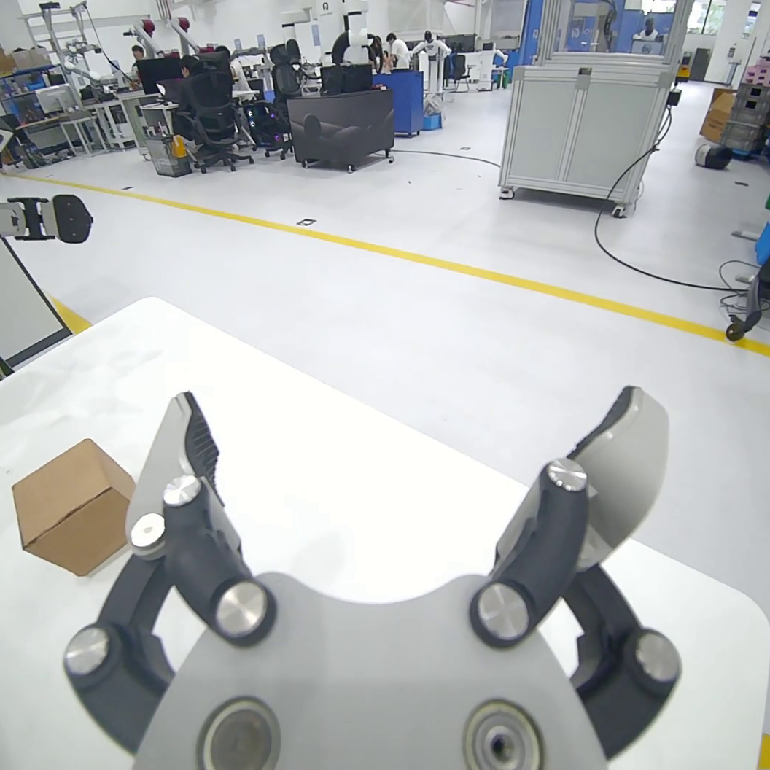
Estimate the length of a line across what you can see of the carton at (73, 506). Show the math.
Real span ~ 11.2 cm
Opposite edges: (45, 464), (108, 559)
Apparent span = sqrt((108 - 45)**2 + (559 - 464)**2) = 114 px
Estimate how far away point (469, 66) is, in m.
5.61
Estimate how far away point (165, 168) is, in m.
3.19
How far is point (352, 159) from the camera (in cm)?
331.5
